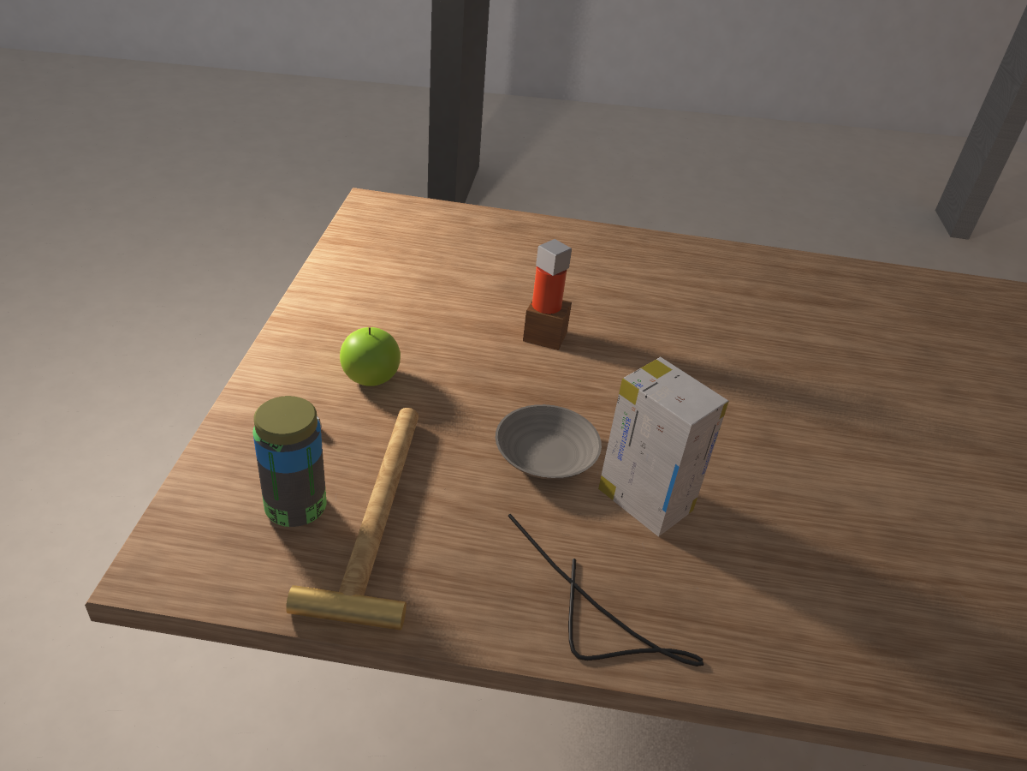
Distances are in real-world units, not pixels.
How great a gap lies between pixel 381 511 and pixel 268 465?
5.09 inches

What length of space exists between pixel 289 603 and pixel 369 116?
3.252m

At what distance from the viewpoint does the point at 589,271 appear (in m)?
1.348

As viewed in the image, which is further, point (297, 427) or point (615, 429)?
point (615, 429)

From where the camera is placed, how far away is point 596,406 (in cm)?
108.7

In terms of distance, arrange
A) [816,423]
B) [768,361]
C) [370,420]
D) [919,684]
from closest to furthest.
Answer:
[919,684]
[370,420]
[816,423]
[768,361]

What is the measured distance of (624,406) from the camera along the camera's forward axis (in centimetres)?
88.1

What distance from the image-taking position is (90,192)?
9.700ft

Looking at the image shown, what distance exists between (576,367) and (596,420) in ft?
0.360

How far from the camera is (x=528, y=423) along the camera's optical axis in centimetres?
103.3

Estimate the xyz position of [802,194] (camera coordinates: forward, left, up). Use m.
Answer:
(3.456, -1.195, 0.792)

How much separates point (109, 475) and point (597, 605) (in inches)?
59.10

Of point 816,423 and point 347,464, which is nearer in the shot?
point 347,464

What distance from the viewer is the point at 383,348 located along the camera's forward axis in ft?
3.413

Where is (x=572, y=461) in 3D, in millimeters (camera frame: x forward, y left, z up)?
(998, -71, -90)

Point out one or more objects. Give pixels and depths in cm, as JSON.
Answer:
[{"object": "cylinder", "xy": [549, 291], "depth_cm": 112.2}, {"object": "box", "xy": [661, 444], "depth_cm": 86.0}]

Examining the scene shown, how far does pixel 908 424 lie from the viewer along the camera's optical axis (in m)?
1.113

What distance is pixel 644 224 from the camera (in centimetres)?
313.1
